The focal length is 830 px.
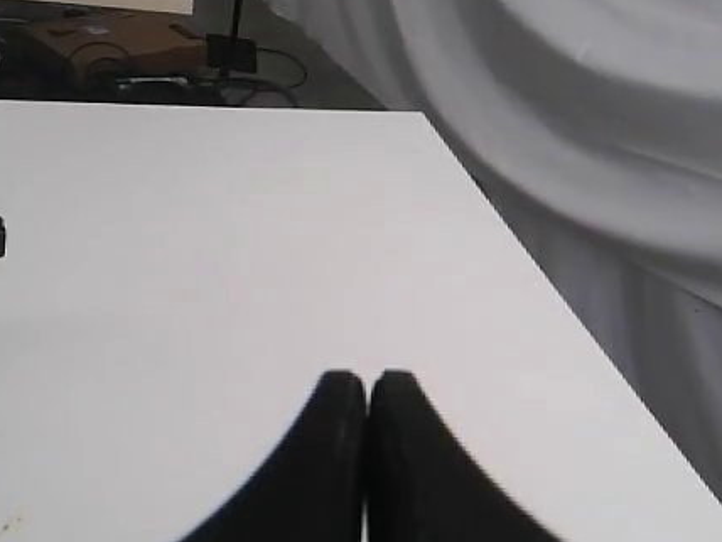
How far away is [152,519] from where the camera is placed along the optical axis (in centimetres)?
59.5

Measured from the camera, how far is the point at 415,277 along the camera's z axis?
2.915 feet

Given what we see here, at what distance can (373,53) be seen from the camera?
218.5 centimetres

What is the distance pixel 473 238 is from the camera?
97.2 cm

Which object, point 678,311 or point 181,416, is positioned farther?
point 678,311

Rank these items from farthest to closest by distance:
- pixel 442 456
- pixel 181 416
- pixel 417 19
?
pixel 417 19, pixel 181 416, pixel 442 456

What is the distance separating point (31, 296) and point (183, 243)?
16.1cm

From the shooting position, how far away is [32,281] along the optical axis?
751 mm

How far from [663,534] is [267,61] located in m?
2.49

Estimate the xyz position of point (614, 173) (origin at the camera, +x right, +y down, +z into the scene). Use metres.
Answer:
(0.455, -0.176, 1.490)

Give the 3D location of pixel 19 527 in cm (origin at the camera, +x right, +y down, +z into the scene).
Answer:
(-22.9, 17.2, 56.8)

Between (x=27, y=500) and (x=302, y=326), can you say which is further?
(x=302, y=326)

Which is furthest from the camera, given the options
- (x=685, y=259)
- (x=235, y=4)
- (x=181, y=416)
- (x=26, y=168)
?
(x=235, y=4)

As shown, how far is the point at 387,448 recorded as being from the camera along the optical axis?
0.09m

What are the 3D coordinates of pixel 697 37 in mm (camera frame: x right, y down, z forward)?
(518, -359, 1279)

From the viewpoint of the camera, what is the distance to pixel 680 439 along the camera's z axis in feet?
4.71

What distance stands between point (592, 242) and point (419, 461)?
1530 mm

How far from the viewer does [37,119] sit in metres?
0.96

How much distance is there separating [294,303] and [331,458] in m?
0.72

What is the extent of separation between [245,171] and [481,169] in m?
0.92

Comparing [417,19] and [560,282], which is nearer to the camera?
[560,282]

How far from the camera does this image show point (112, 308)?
2.451 feet

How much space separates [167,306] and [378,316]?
0.20 meters
